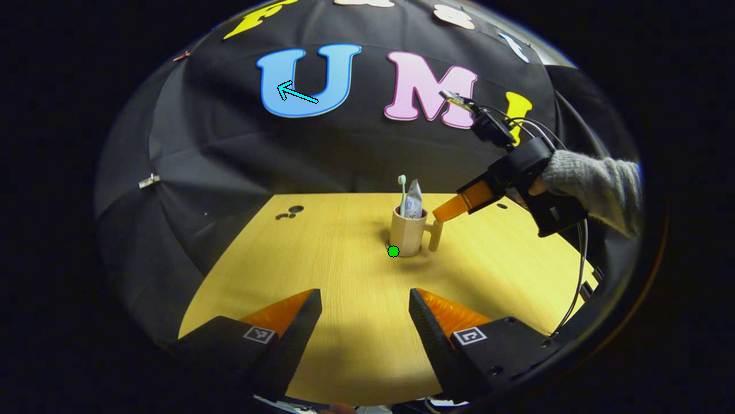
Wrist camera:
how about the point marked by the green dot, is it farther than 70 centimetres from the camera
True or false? False.
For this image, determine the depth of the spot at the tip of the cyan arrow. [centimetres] Approximately 40.1 centimetres.
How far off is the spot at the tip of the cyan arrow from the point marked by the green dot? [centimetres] Approximately 64.7 centimetres.
